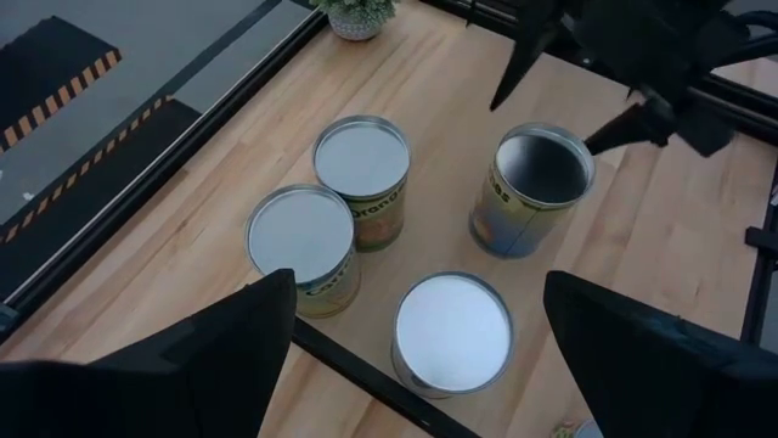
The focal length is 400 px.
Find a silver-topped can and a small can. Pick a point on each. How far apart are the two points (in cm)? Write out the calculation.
Silver-topped can: pixel (539, 181), depth ~ 27.1 cm
Small can: pixel (360, 150), depth ~ 27.6 cm
Difference across the image ~ 12.6 cm
Depth difference = 27.6 - 27.1 = 0.5 cm
Distance = sqrt(difference across the image**2 + depth difference**2) = sqrt(12.6**2 + 0.5**2) = 12.6 cm
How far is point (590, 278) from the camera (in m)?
0.490
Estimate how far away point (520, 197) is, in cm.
26.8
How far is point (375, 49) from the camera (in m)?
0.654
